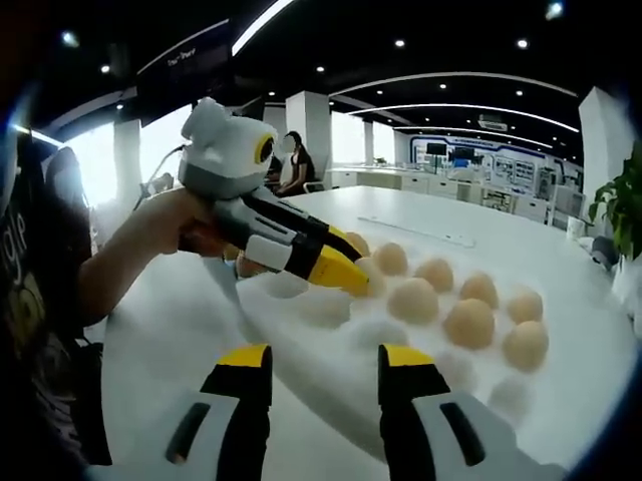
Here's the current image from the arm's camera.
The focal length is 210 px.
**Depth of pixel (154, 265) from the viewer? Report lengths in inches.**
12in

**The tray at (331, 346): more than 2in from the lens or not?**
yes

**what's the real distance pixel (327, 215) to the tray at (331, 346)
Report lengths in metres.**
0.47m

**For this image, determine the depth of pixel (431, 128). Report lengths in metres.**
5.21m

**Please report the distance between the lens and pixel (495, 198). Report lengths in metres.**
4.08m

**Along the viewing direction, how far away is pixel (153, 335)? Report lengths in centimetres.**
16cm

